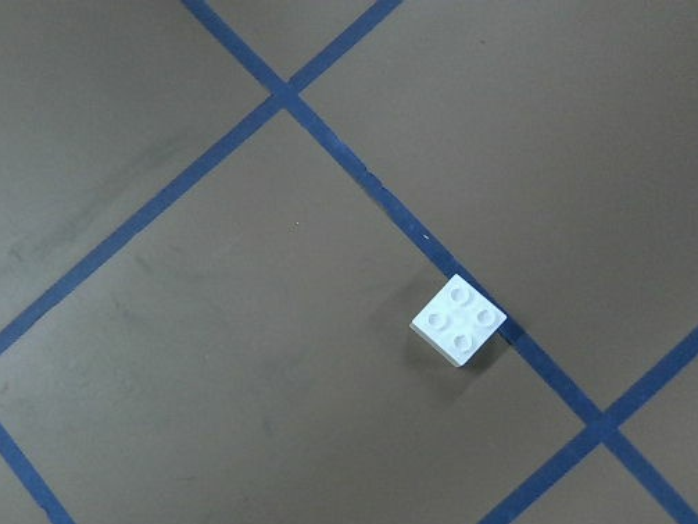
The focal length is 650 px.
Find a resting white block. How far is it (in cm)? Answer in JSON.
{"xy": [457, 320], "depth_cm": 30.7}
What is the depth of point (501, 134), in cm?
33.6
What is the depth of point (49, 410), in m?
0.35
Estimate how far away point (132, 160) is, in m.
0.36
